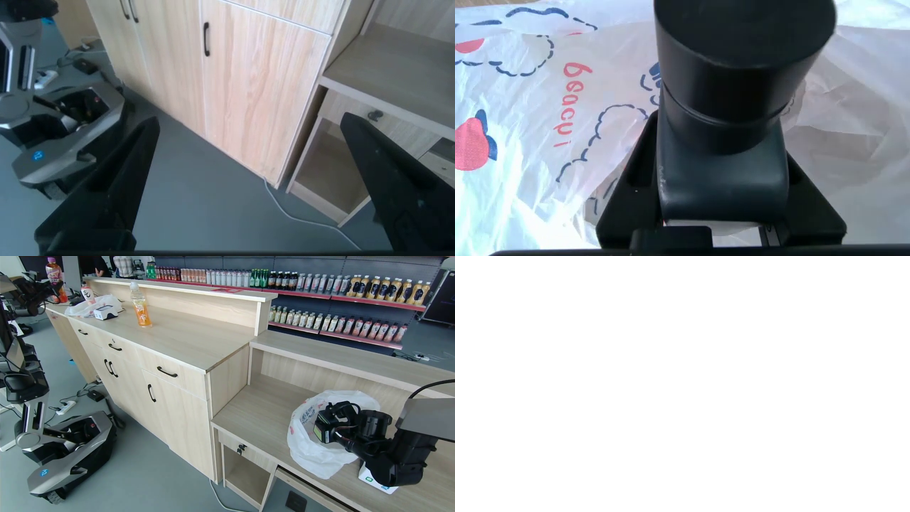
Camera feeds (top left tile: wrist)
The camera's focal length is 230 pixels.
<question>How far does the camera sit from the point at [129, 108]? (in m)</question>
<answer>Its depth is about 1.394 m.</answer>
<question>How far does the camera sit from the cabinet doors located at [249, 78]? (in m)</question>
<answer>Its depth is about 0.808 m.</answer>
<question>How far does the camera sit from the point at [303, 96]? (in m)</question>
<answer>Its depth is about 0.719 m.</answer>
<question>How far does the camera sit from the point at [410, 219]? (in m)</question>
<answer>Its depth is about 0.081 m.</answer>
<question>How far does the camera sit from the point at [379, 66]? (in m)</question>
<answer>Its depth is about 0.683 m.</answer>
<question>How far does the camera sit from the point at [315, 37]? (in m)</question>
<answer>Its depth is about 0.595 m.</answer>
